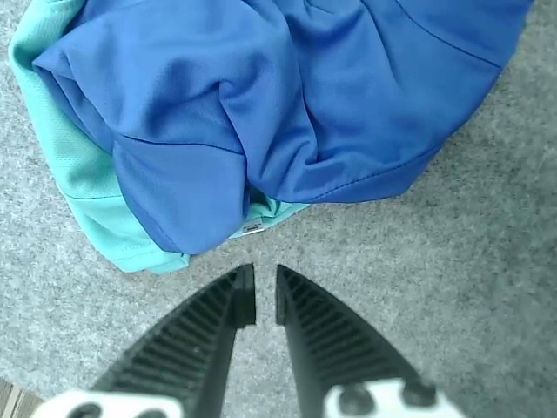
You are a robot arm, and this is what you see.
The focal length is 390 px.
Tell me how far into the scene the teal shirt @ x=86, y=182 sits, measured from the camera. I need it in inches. about 8 in
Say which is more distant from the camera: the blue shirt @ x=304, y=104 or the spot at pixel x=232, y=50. the blue shirt @ x=304, y=104
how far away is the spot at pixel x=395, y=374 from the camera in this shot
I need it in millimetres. about 85 mm
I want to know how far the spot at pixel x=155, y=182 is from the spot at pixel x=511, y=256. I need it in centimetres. about 22 cm
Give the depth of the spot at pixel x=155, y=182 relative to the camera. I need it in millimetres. about 206 mm
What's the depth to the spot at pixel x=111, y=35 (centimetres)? about 18 cm
